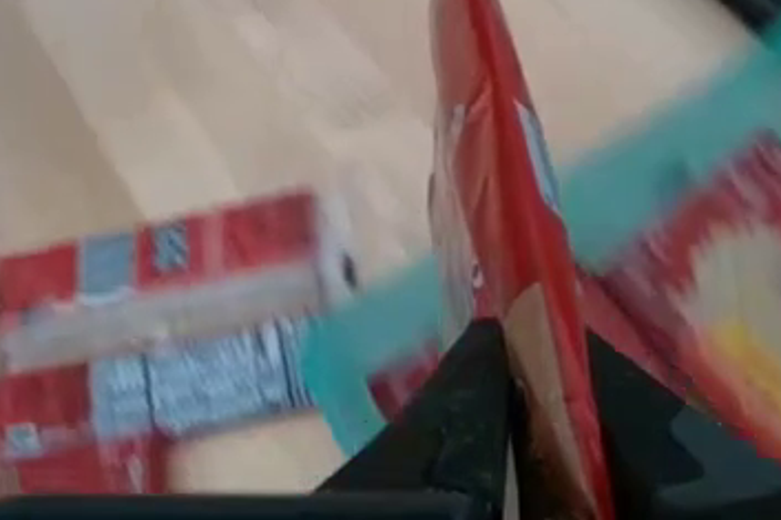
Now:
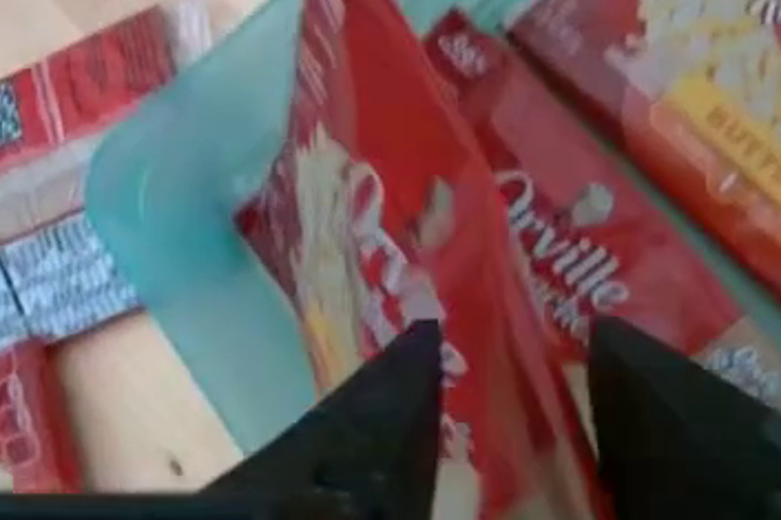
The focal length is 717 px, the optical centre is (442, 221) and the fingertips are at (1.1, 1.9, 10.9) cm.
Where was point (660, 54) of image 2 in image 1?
[708, 304]
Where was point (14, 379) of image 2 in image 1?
[135, 461]
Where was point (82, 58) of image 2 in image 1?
[247, 219]
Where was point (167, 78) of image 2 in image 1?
[310, 245]
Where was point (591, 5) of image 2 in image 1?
[660, 262]
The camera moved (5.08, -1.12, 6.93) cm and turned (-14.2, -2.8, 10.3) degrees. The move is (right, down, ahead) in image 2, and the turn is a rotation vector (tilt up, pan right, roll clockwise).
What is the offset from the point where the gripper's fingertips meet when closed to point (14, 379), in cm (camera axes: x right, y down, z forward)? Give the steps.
In image 1: (135, 461)
Lens distortion: small
Without the rotation = (135, 461) rotated by (14.2, 2.8, -10.3) degrees = (220, 317)
Shift in x = 220 − 14 = 206 px
Pixels from centre = 220 − 442 = -222 px
Depth = (focal length × move right − pixels from centre × move ahead) ÷ shift = (717 × 5.08 − (-222) × 6.93) ÷ 206 = (3642.36 − (-1538.46)) ÷ 206 = 5180.82 ÷ 206 = 25.1 cm
Right of the camera ≈ -15.2 cm
Down from the camera ≈ 5.6 cm
From the fingertips = (right, down, depth) − fingertips = (-15.2, 5.6, 25.1) − (1.1, 1.9, 10.9) = (-16.3, 3.7, 14.2) cm
Between the fingers? no
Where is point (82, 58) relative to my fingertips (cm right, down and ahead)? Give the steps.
In image 1: (247, 219)
Lens distortion: small
Without the rotation = (247, 219) rotated by (14.2, 2.8, -10.3) degrees = (266, 72)
Shift in x = 266 − 82 = 184 px
Pixels from centre = 266 − 442 = -176 px
Depth = (focal length × move right − pixels from centre × move ahead) ÷ shift = (717 × 5.08 − (-176) × 6.93) ÷ 184 = (3642.36 − (-1219.68)) ÷ 184 = 4862.04 ÷ 184 = 26.4 cm
Right of the camera ≈ -13.4 cm
Down from the camera ≈ -6.1 cm
From the fingertips = (right, down, depth) − fingertips = (-13.4, -6.1, 26.4) − (1.1, 1.9, 10.9) = (-14.5, -8.0, 15.5) cm
Between the fingers? no
